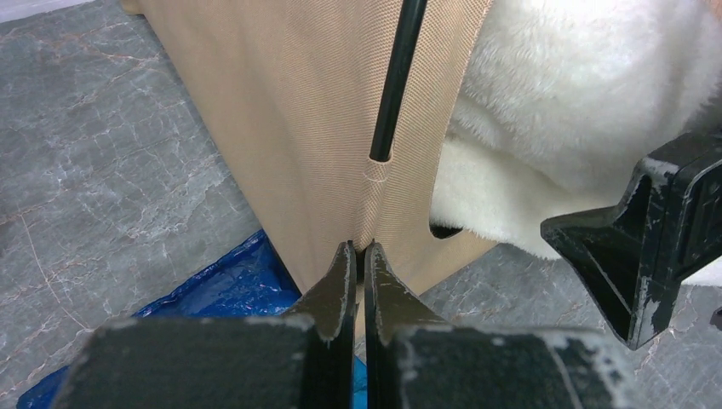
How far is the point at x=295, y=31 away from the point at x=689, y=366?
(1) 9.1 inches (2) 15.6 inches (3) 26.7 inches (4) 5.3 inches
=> (2)
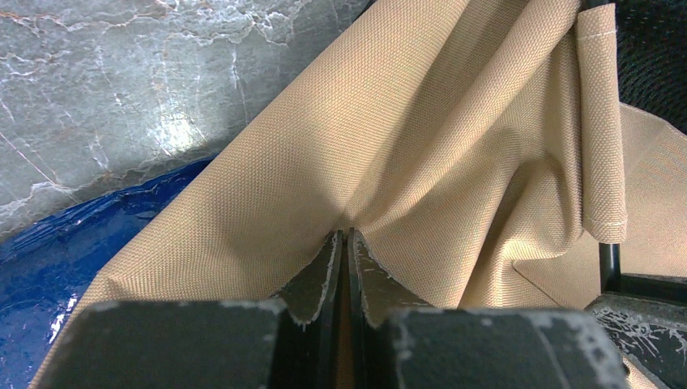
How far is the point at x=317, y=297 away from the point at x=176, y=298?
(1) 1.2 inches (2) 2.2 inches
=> (2)
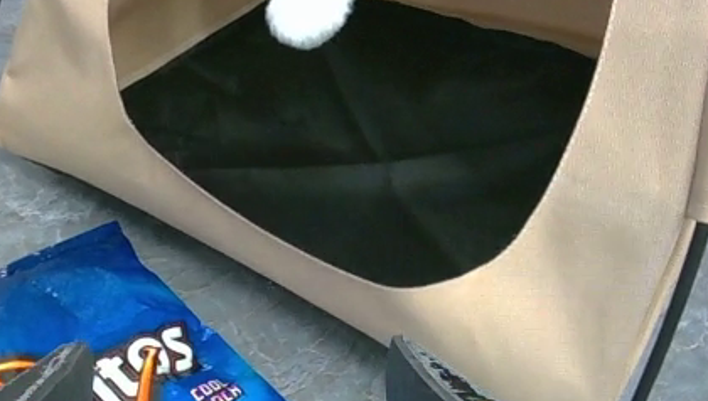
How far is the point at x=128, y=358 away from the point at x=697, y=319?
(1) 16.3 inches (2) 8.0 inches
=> (1)
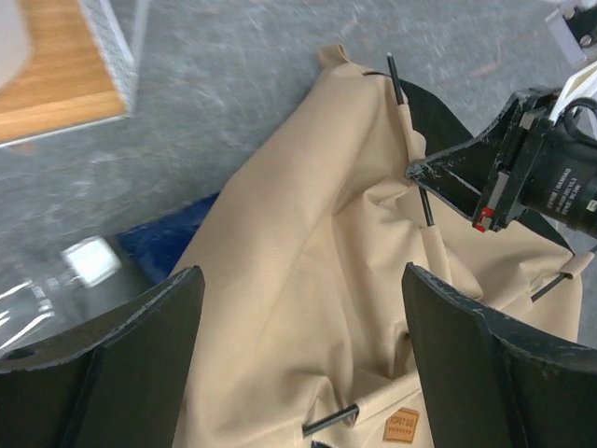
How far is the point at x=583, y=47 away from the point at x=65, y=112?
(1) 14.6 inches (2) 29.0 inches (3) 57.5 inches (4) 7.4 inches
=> (1)
